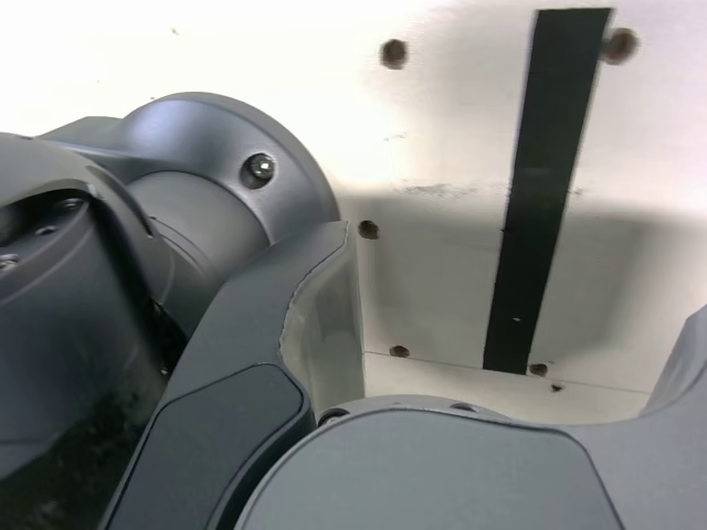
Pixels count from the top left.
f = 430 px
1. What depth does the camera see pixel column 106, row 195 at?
approximately 4 in
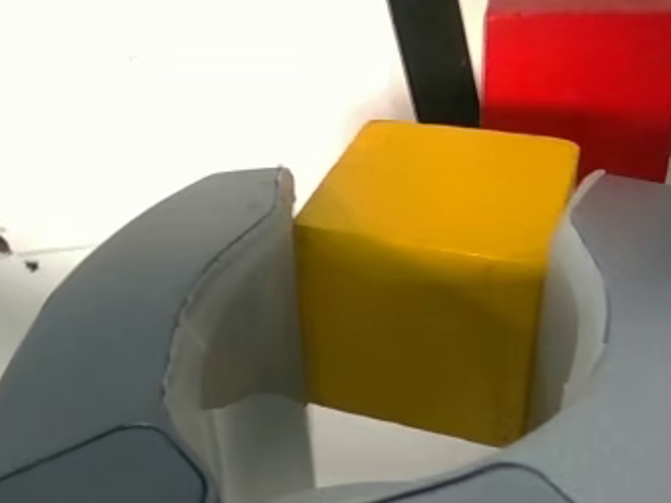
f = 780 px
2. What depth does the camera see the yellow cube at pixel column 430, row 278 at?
approximately 4 in
